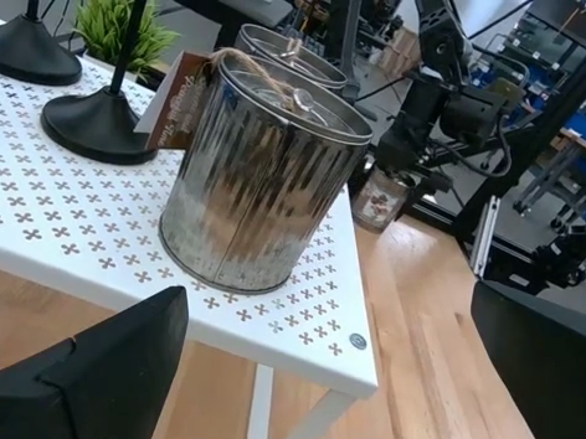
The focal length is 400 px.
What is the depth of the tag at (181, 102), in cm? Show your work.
Physical span ≈ 4.9 cm
Edges: (155, 149), (207, 58)
Apparent span = √((207 - 155)² + (149 - 58)²) = 105 px
Distance = focal length · physical span / apparent span = 400 · 4.9 / 105 = 18.7 cm
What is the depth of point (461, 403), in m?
0.420
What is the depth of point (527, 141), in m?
0.686
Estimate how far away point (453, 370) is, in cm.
45.7
